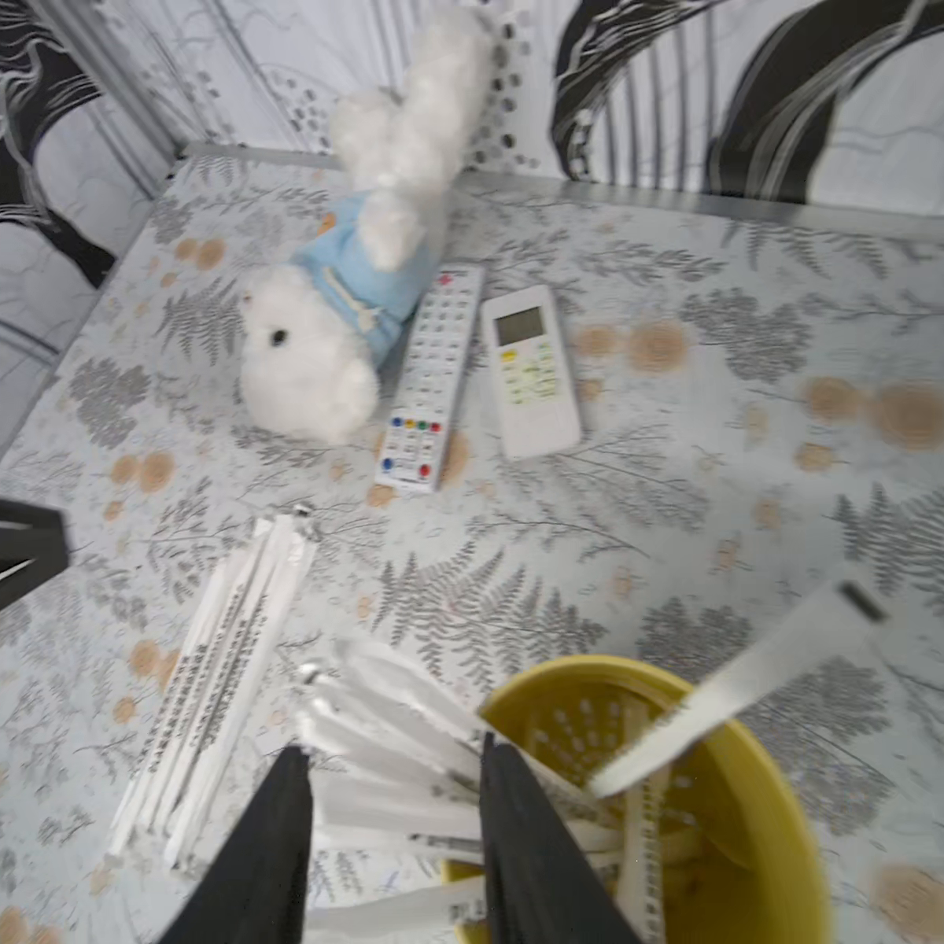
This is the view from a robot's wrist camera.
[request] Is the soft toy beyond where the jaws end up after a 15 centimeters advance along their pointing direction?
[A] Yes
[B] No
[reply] A
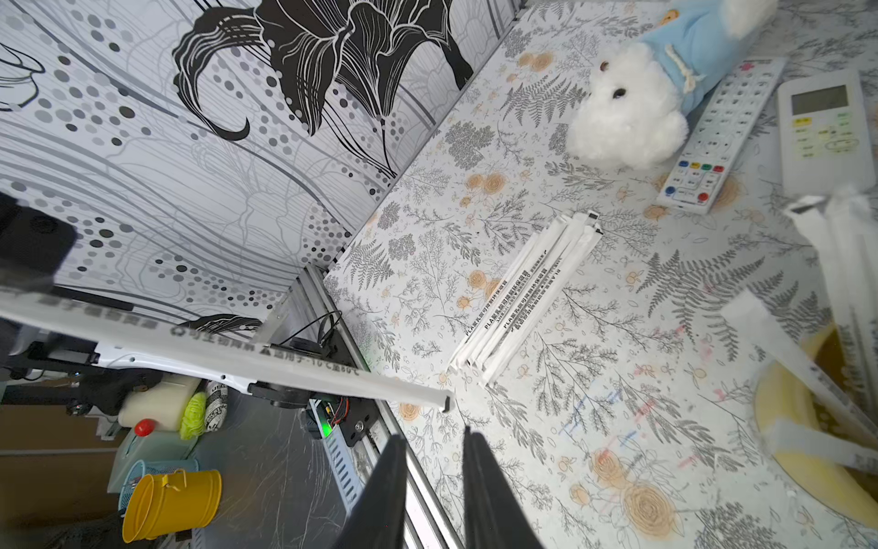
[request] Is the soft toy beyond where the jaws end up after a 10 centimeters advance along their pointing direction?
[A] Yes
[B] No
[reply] A
